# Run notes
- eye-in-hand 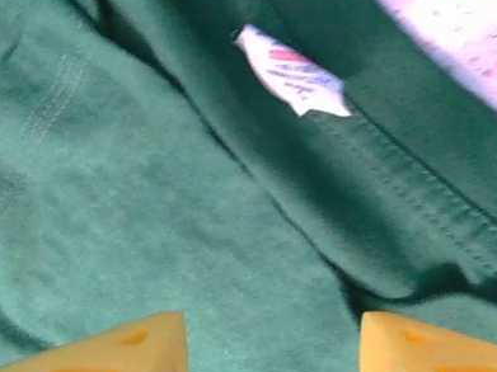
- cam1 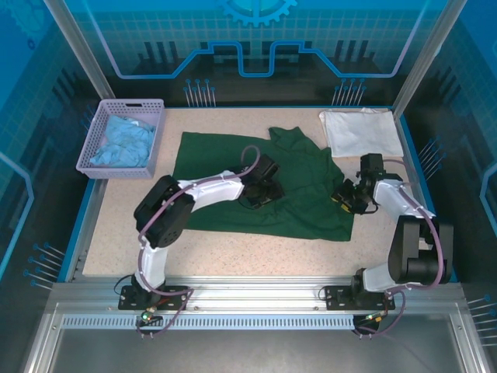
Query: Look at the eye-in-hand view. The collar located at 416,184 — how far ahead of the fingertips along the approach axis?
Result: 3.4 cm
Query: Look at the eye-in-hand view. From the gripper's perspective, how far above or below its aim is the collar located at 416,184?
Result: up by 1.3 cm
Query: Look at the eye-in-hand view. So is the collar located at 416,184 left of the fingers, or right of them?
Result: right
